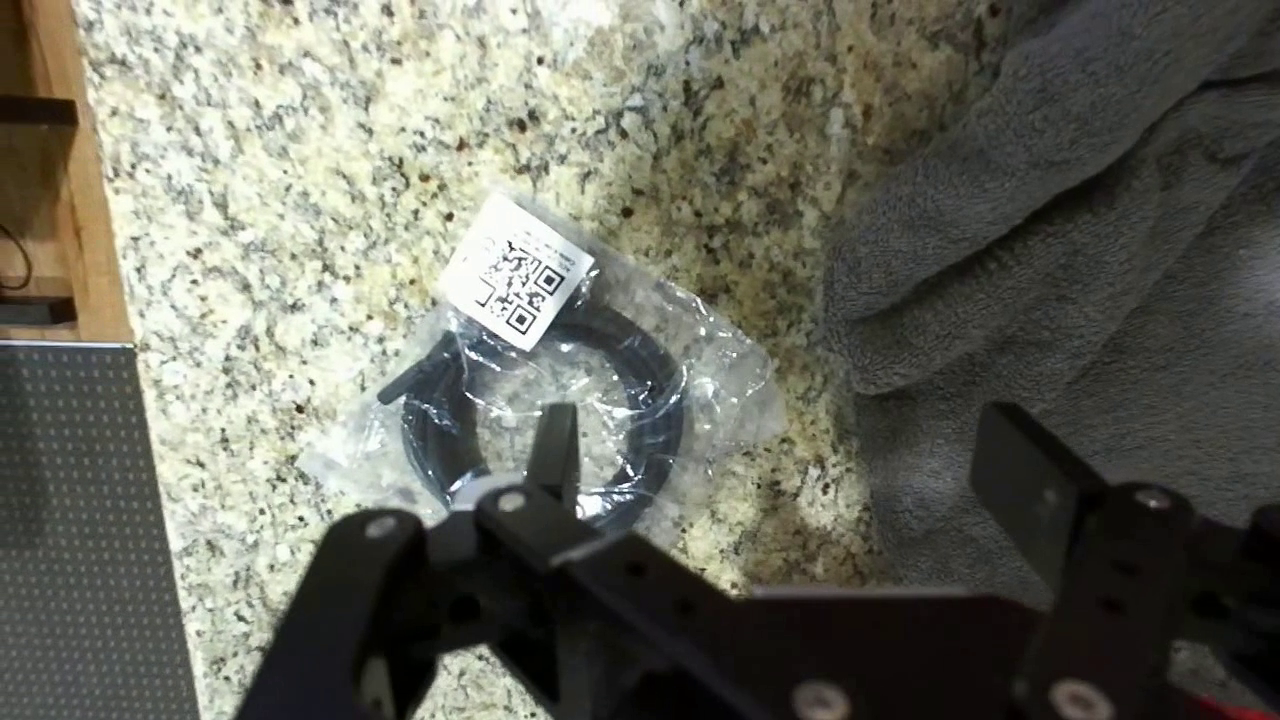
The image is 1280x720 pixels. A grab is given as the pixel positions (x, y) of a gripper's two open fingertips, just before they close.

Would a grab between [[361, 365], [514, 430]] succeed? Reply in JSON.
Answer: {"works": true}

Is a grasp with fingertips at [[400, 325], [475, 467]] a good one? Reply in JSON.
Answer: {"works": false, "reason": "finger_hits_object"}

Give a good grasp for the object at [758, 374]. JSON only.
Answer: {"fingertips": [[403, 296], [543, 415]]}

